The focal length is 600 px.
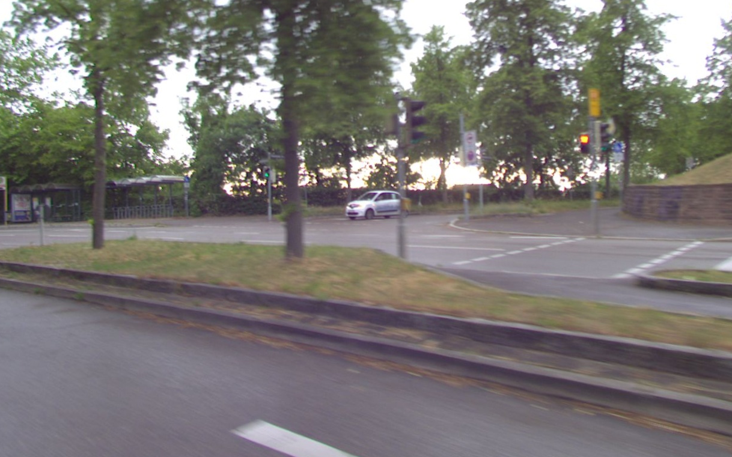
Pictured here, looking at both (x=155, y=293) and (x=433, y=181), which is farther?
(x=433, y=181)

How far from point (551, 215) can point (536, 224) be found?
16.6 feet

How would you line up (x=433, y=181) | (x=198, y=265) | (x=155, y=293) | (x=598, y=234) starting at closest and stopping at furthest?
(x=155, y=293) < (x=198, y=265) < (x=598, y=234) < (x=433, y=181)

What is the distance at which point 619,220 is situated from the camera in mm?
23083

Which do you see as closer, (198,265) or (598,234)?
(198,265)

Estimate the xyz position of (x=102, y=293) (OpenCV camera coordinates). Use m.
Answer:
(-4.02, 0.97, 9.27)

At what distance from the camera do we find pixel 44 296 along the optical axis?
9605mm

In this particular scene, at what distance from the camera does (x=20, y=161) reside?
46.2 m

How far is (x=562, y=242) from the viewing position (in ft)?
54.4

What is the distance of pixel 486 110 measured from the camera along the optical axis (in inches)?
1189

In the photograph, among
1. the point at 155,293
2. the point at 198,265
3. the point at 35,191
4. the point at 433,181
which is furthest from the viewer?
the point at 433,181

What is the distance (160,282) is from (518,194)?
140ft

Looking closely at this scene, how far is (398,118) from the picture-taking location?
323 inches

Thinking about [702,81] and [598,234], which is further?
[702,81]

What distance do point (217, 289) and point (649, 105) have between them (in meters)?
29.2

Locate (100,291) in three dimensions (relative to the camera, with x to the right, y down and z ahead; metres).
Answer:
(-4.10, 0.94, 9.36)

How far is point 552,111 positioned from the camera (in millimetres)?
28976

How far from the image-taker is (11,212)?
155 feet

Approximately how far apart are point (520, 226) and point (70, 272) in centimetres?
1641

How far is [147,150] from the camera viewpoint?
45.1 m

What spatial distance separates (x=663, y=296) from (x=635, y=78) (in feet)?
91.6

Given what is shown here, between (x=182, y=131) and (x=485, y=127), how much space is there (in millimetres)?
23631

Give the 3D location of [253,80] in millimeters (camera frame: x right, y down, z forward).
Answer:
(-1967, -2538, 10416)
